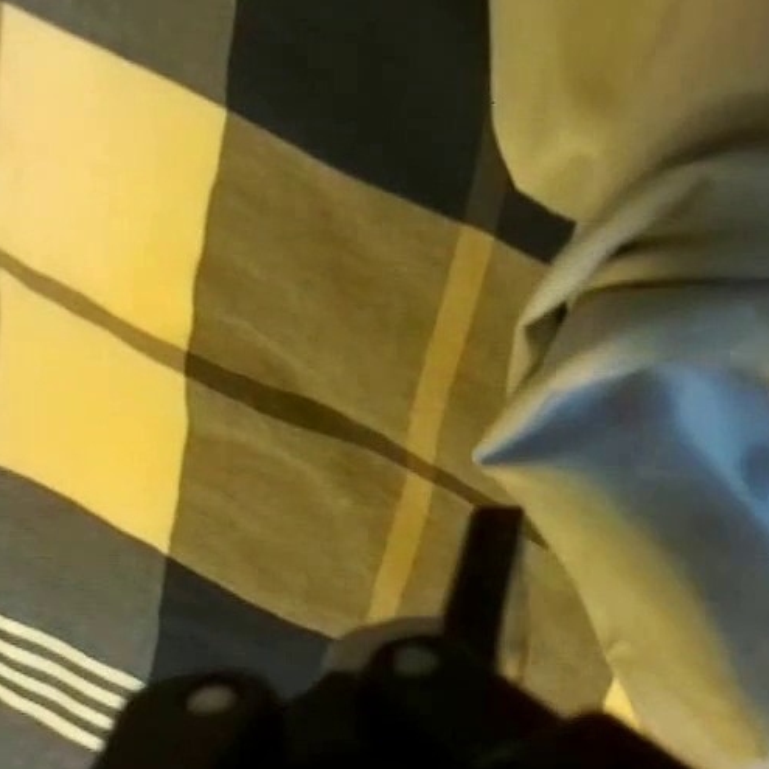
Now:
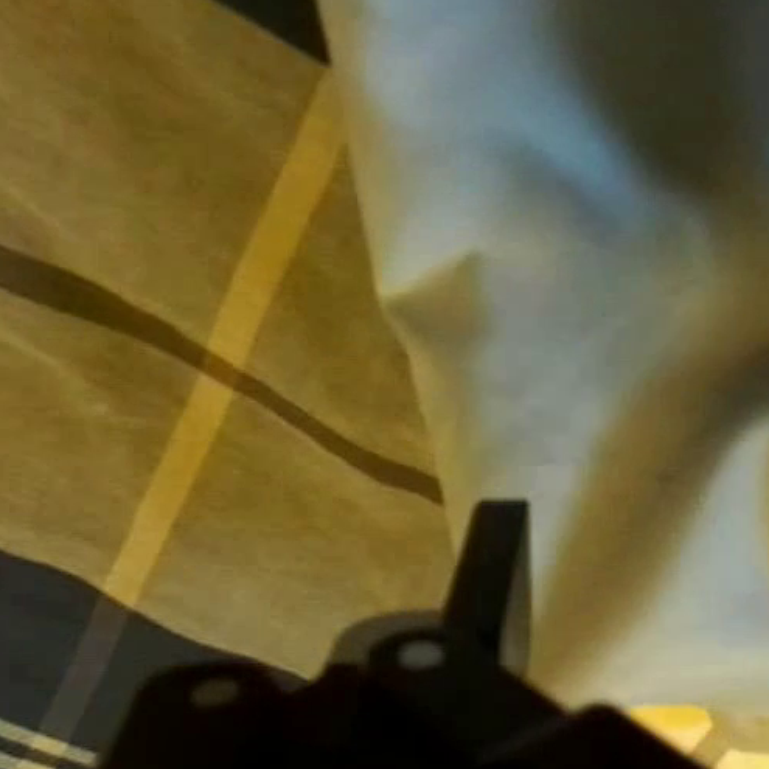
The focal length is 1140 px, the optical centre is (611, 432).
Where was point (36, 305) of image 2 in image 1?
[293, 426]
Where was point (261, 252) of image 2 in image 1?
[436, 371]
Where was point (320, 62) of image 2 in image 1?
[459, 222]
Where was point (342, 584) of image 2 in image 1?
[528, 638]
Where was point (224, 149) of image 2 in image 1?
[401, 297]
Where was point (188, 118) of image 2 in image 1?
[376, 278]
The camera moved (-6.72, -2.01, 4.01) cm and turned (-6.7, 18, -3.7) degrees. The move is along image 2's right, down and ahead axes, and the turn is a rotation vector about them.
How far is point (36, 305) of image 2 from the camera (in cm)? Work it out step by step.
In image 1: (293, 426)
Lens distortion: small
Corrected for the turn = (293, 426) rotated by (6.7, -18, 3.7) degrees = (-146, 242)
Disparity in x = -146 − 36 = -182 px
Pixels from centre = -146 − 611 = -757 px
Depth = (focal length × move right − pixels from centre × move ahead) / disparity = (1140 × (-6.72) − (-757) × 4.01) / (-182) = (-7660.8 − (-3035.57)) / (-182) = -4625.23 / (-182) = 25.4 cm
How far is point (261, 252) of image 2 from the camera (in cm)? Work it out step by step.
In image 1: (436, 371)
Lens distortion: small
Corrected for the turn = (436, 371) rotated by (6.7, -18, 3.7) degrees = (41, 196)
Disparity in x = 41 − 261 = -220 px
Pixels from centre = 41 − 611 = -570 px
Depth = (focal length × move right − pixels from centre × move ahead) / disparity = (1140 × (-6.72) − (-570) × 4.01) / (-220) = (-7660.8 − (-2285.7)) / (-220) = -5375.1 / (-220) = 24.4 cm
